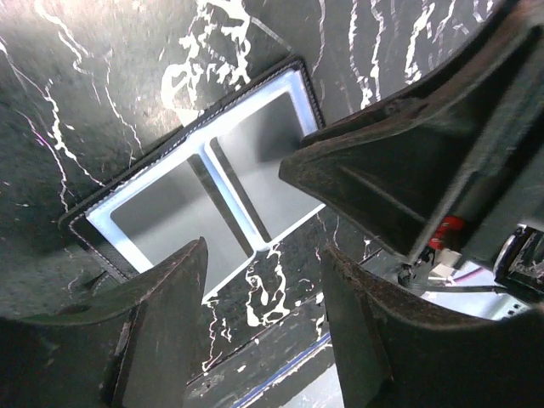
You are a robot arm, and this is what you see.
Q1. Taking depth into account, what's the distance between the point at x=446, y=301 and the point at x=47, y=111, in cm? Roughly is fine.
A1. It's about 53 cm.

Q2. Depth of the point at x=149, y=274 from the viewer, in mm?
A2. Approximately 102 mm.

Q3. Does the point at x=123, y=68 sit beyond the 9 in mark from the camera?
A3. nope

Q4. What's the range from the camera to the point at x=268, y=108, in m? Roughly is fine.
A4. Approximately 0.19 m.

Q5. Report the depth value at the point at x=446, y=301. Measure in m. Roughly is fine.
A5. It's 0.49 m away.

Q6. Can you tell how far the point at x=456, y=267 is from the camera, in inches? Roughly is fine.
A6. Approximately 5 in.

